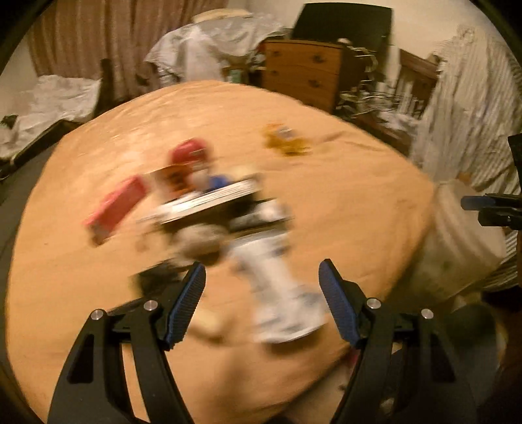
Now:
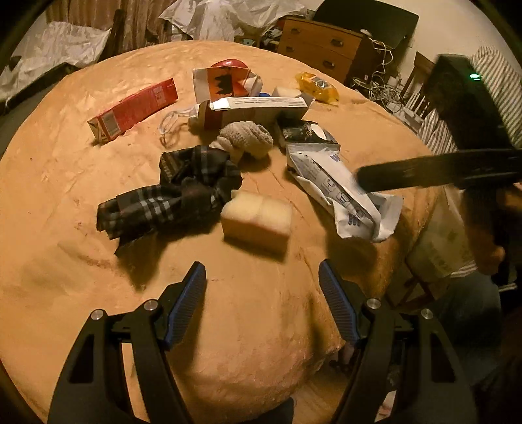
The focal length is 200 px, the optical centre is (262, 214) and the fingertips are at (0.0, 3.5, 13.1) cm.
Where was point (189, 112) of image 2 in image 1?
[153, 215]
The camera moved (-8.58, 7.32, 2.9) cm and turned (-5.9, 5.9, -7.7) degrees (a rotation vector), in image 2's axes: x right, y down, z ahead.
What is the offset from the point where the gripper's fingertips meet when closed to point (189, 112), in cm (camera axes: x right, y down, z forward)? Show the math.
Same point in image 1: (153, 215)
Lens distortion: too large to triangulate
Depth: about 19.8 cm
Right of the camera: about -8.6 cm
Down from the camera: about -11.9 cm
Offset = (right, down, depth) - fingertips = (-8.6, -11.9, 19.8) - (0.0, 3.5, 13.1) = (-8.6, -15.4, 6.7) cm
Would closing now pinch that exact spot? no
